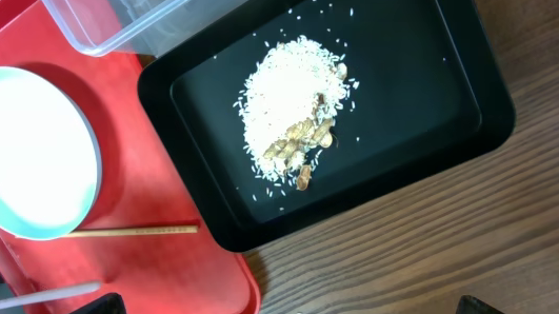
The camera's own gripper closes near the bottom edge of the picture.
**How far is the black tray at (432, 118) from me, looking through this camera? (Unit: mm) Digits only.**
294

**Please state the horizontal and vertical adjustment that aligns the gripper's axis with the black tray. (Unit: mm) Digits only. Positive means left and down.**
[-122, -2]

**How far past the fingertips, in the pointing direction, is the round plate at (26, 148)? (Unit: mm) Digits only.**
283

**left/right distance from the fingertips to the round plate
(Unit: mm) Digits only. Positive means left.**
292

